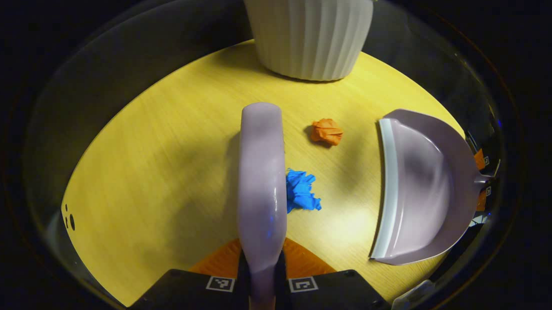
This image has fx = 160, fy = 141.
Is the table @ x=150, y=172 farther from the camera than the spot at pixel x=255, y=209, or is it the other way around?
It would be the table @ x=150, y=172.
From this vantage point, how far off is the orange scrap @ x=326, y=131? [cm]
Roughly 17 cm.
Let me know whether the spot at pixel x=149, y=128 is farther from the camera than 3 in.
Yes.
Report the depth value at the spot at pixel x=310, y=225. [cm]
About 16 cm.
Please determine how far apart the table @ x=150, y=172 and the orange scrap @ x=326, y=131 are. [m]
My estimate is 0.24 m.
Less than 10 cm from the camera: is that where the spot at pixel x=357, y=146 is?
No.
